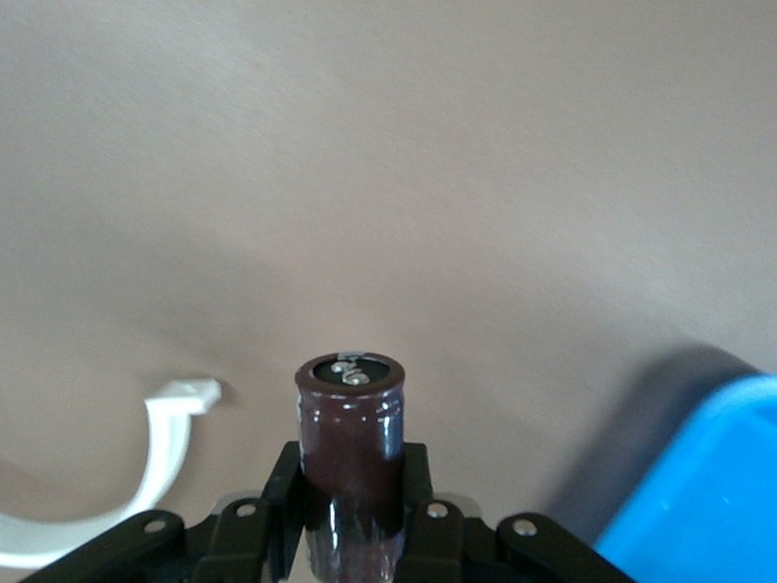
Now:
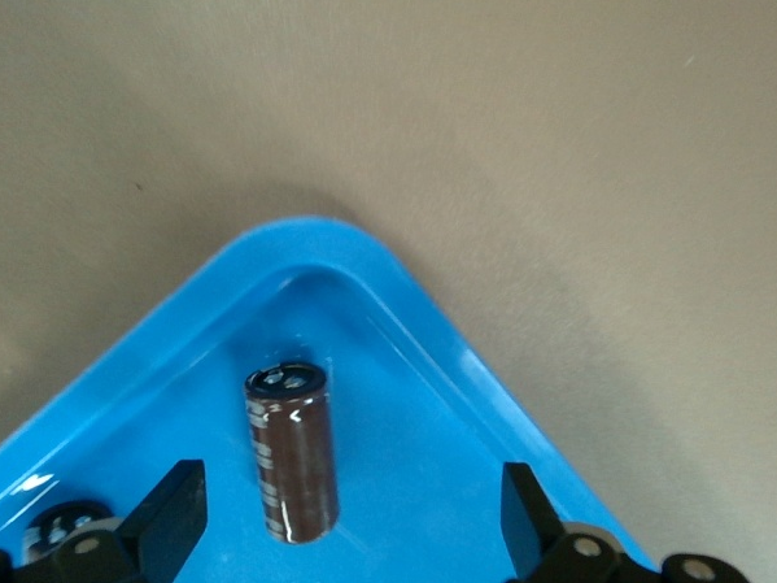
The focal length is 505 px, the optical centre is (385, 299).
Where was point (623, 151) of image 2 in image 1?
out of view
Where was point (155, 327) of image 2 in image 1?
[660, 477]
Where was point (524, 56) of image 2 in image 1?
out of view
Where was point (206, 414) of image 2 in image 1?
[658, 517]
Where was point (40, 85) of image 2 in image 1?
[518, 348]
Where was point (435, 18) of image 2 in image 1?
[754, 218]
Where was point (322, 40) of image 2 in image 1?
[684, 259]
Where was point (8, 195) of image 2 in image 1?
[507, 419]
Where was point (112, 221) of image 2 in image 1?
[572, 412]
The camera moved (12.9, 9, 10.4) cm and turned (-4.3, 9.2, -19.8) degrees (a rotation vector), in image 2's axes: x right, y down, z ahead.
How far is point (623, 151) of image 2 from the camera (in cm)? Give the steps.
In image 1: out of view, so can't triangulate
Depth by eye ≈ 18.0 cm
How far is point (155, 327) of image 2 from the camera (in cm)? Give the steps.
In image 1: (660, 477)
Lens distortion: small
Without the rotation = (660, 477) rotated by (4.3, -9.2, 19.8) degrees = (496, 489)
Shift in x = 496 - 155 = 341 px
Pixels from centre = 496 - 385 = 111 px
Depth = (focal length * move right - pixels from centre * move ahead) / shift = (505 * 12.9 - 111 * 10.4) / 341 = (6514.5 - 1154.4) / 341 = 5360.1 / 341 = 15.7 cm
